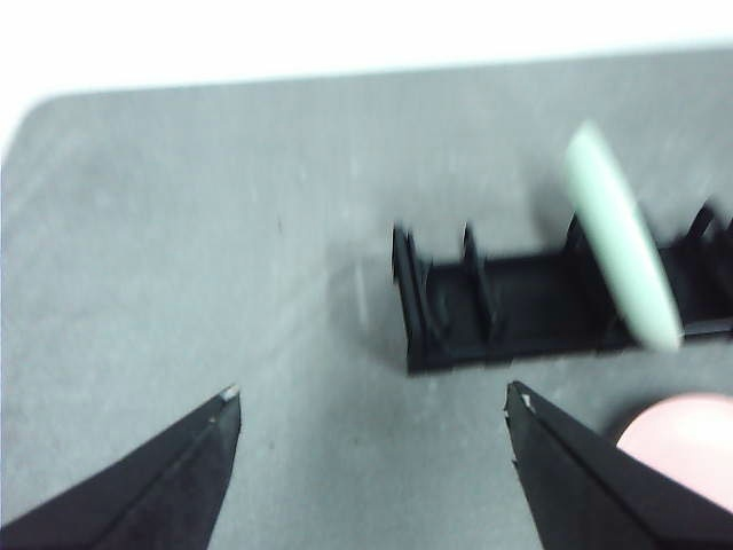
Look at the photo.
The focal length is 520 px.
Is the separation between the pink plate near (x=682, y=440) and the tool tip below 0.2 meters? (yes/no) No
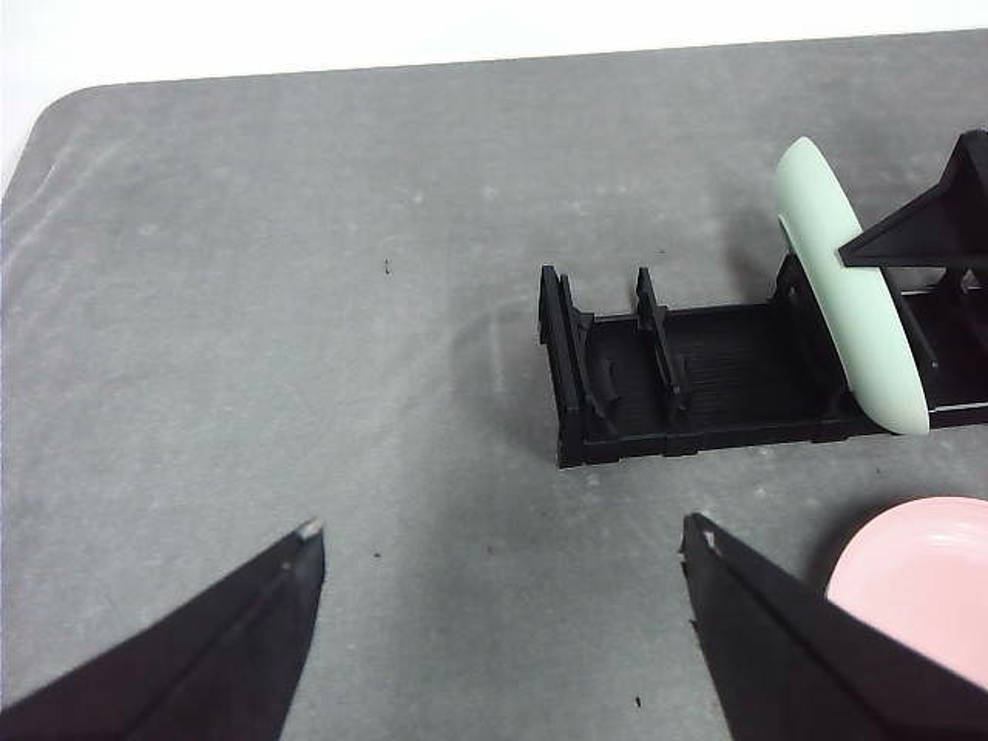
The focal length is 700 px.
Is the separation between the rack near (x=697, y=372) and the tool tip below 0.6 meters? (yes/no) Yes
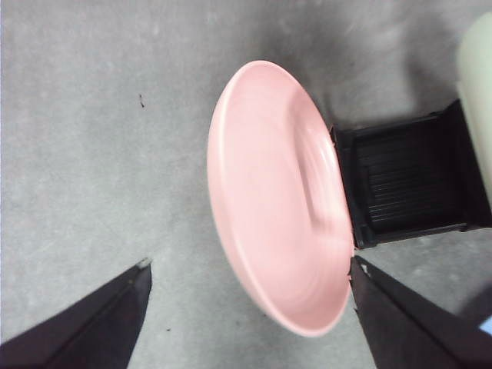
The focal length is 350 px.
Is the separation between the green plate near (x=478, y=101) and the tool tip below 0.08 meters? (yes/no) No
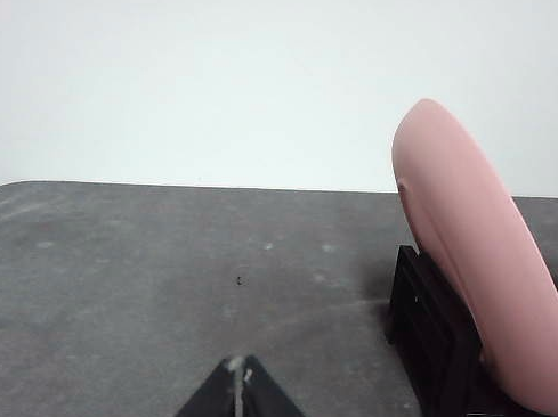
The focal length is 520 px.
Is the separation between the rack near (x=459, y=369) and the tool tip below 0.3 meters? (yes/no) Yes
